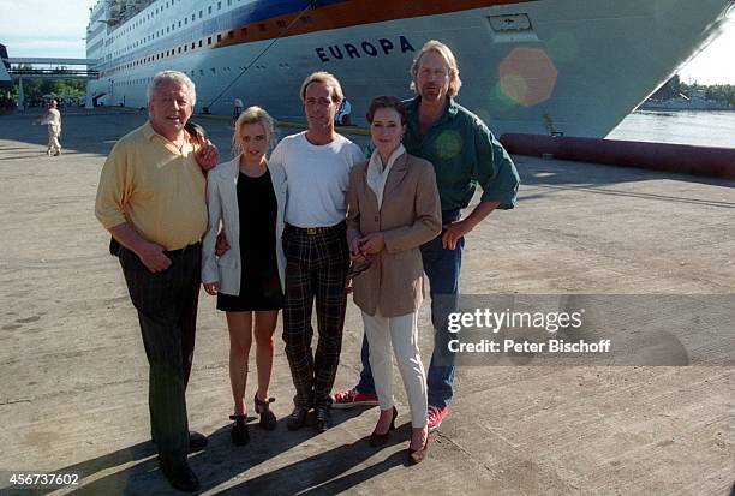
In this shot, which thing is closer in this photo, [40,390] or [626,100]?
[40,390]

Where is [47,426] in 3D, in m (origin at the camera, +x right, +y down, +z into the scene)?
(-1.49, 0.83, 2.89)

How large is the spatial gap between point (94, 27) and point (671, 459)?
277 feet

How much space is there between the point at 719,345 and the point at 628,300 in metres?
0.82

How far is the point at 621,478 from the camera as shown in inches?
97.9

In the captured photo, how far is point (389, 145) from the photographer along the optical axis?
103 inches

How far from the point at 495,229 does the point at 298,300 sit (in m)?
4.49

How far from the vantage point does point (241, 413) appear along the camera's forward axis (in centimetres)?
282

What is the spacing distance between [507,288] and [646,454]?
2.26m

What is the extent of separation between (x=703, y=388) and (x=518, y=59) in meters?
11.7

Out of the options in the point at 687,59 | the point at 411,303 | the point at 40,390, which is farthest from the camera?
the point at 687,59

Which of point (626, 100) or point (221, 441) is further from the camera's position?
point (626, 100)

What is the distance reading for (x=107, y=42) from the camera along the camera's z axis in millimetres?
64812

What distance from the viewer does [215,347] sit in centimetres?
384

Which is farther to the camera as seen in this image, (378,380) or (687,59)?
(687,59)

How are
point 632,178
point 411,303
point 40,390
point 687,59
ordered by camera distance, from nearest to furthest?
point 411,303, point 40,390, point 632,178, point 687,59

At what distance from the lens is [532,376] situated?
11.3 ft

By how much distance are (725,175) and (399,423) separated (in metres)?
9.78

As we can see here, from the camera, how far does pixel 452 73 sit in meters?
2.77

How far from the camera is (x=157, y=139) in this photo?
2.49 m

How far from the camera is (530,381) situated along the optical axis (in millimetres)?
3387

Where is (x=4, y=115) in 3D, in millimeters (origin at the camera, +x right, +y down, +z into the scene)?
(-27442, -9979, 47031)

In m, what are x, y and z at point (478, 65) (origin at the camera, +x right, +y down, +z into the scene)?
(2.57, -4.22, 14.40)
